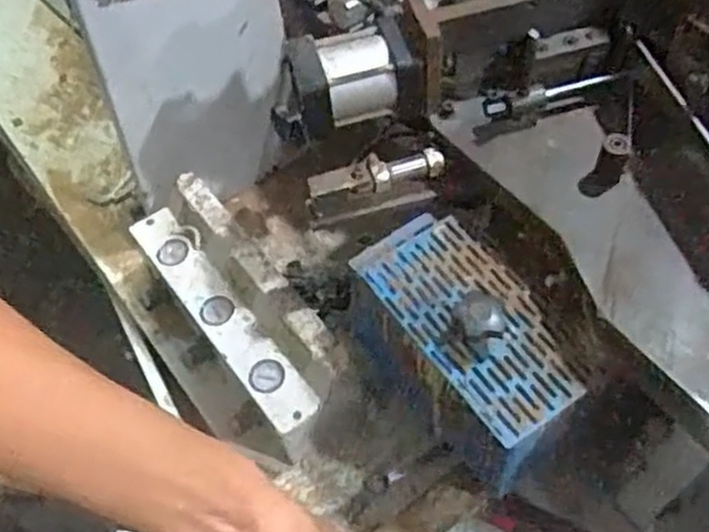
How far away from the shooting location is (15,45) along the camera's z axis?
140.7 centimetres

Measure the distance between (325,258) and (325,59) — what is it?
1.330 feet

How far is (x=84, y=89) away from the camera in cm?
131.9

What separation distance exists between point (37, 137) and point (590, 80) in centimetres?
91.5

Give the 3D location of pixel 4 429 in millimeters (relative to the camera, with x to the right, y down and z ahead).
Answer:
(-191, 89, 406)

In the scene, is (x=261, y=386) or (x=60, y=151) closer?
(x=261, y=386)

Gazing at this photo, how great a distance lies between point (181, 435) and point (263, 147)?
26.07 inches

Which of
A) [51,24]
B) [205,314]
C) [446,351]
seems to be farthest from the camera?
[51,24]

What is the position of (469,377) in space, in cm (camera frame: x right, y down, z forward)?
(10.2, 9.9, 66.2)

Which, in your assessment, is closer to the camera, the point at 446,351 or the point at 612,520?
the point at 446,351

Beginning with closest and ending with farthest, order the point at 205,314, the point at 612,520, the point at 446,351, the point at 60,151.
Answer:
the point at 446,351 → the point at 612,520 → the point at 205,314 → the point at 60,151

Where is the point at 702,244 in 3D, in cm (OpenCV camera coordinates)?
(29.5, -1.9, 63.2)

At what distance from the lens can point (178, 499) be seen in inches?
16.53

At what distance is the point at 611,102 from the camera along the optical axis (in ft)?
2.288

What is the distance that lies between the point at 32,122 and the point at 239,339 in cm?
65.4

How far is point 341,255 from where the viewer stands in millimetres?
1098

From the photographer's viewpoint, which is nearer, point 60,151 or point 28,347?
point 28,347

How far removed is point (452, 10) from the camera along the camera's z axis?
0.714 meters

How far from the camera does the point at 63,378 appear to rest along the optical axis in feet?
1.371

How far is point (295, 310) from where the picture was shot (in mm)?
870

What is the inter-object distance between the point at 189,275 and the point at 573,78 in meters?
0.513

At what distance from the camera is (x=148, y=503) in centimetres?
41.7

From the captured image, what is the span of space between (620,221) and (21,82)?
3.682ft
